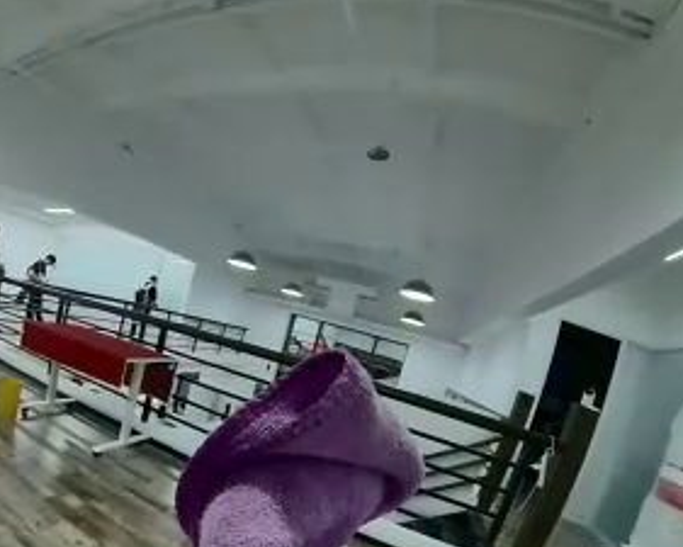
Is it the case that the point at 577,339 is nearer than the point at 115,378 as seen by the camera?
No

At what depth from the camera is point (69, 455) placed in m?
1.721

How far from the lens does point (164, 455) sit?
7.351ft

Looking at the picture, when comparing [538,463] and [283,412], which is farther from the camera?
[538,463]

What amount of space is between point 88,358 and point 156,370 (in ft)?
1.769

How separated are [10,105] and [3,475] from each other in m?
4.055

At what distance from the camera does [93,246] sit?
4.734 m

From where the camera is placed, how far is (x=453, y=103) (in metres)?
3.322

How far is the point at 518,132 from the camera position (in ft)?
11.158

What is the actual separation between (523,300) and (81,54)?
506.8cm

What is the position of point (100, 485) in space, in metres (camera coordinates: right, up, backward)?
(-1.347, -1.165, -1.549)

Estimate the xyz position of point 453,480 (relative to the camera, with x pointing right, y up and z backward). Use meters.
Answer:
(1.227, -1.980, -3.383)

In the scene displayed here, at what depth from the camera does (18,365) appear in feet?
9.376

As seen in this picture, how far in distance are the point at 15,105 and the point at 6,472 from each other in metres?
4.041

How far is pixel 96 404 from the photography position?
257.7 cm

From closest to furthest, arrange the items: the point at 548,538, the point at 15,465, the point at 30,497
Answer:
the point at 30,497 < the point at 15,465 < the point at 548,538

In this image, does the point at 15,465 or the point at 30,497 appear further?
the point at 15,465

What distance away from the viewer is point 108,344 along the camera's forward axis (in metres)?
2.137

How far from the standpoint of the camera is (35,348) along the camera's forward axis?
2.058 meters

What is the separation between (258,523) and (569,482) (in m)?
2.647

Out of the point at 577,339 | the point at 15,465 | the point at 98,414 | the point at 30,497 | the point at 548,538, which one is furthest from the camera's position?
the point at 577,339

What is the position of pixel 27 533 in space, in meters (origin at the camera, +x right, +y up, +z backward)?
(-1.314, -1.059, -0.922)

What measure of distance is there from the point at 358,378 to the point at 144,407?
3.154 meters
